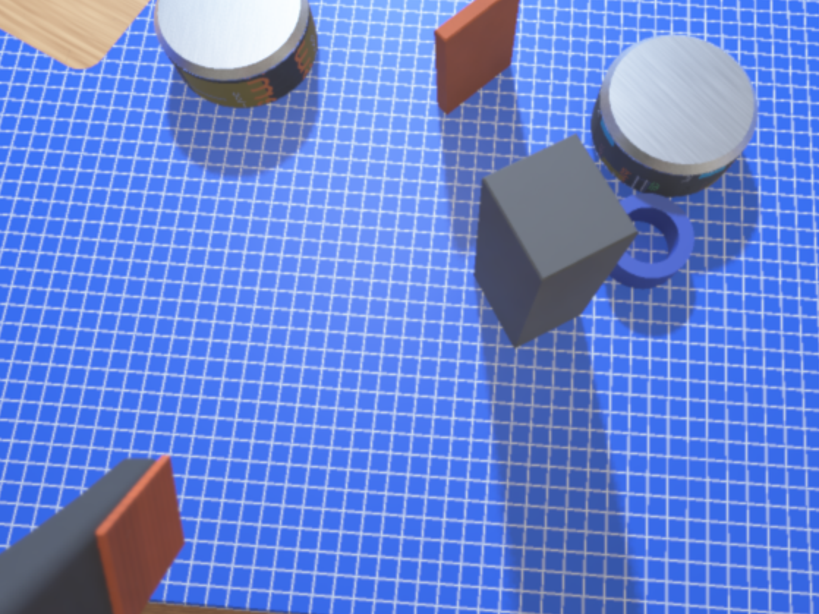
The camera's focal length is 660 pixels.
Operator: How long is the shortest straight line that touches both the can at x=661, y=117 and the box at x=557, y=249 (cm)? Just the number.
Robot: 6
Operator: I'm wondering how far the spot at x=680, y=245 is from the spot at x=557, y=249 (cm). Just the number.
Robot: 13
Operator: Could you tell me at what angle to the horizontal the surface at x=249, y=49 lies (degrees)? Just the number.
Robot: 0
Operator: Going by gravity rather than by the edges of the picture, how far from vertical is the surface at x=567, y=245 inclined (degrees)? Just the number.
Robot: 90
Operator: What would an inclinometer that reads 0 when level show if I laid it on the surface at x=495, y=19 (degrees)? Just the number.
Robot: 90
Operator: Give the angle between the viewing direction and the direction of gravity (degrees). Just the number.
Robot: 17
